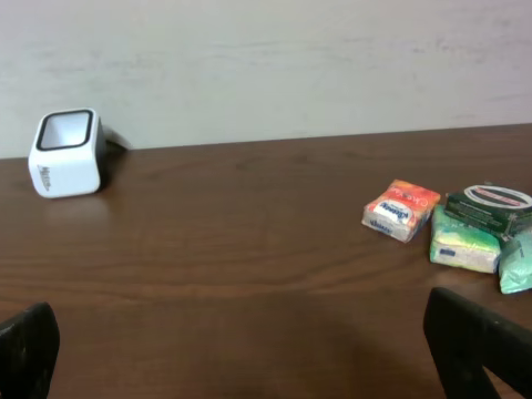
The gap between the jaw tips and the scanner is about 42 cm.
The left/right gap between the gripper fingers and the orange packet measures 17 cm to the right.
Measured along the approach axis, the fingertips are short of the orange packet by 26 cm.
